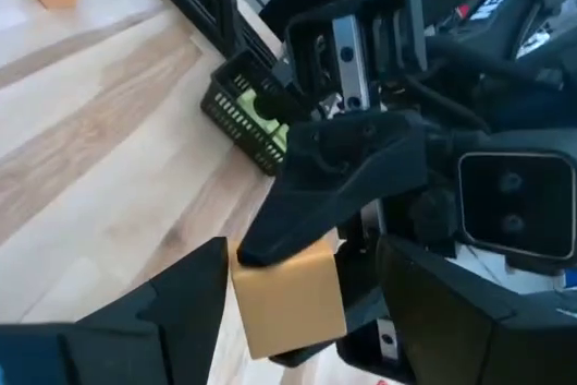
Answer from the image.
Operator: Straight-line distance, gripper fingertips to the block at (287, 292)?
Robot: 1.4 cm.
